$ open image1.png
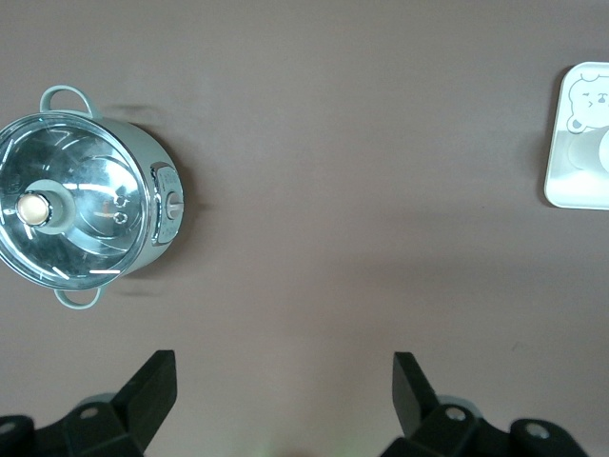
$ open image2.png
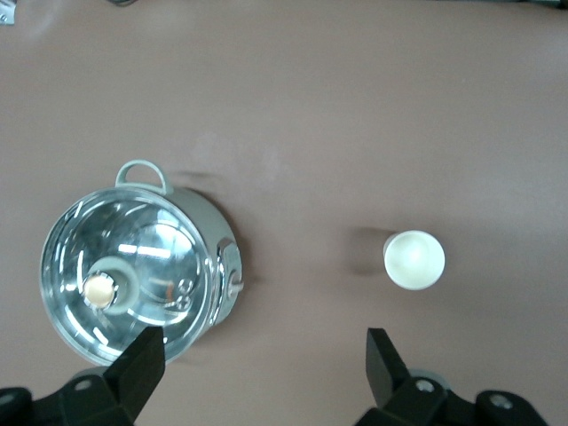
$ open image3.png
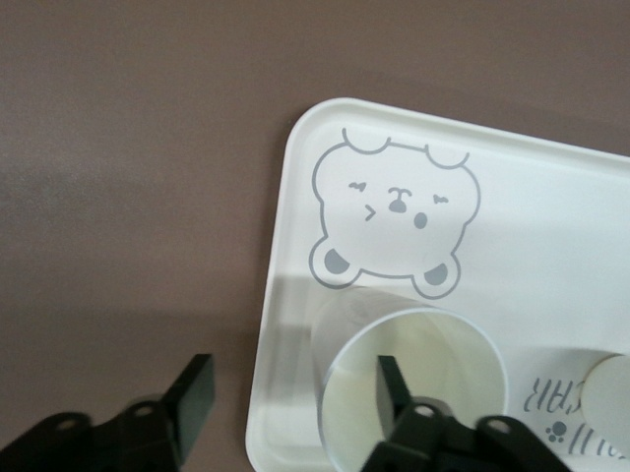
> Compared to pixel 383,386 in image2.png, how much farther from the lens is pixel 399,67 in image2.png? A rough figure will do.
0.40 m.
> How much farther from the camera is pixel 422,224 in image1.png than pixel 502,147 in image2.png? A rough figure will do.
0.11 m.
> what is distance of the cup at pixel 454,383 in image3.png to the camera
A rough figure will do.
0.19 m.
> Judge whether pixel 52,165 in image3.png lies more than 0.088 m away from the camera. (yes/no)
Yes.
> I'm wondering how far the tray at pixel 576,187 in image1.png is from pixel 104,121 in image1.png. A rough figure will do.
0.72 m.
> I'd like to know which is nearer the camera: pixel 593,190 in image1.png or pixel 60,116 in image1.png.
Pixel 60,116 in image1.png.
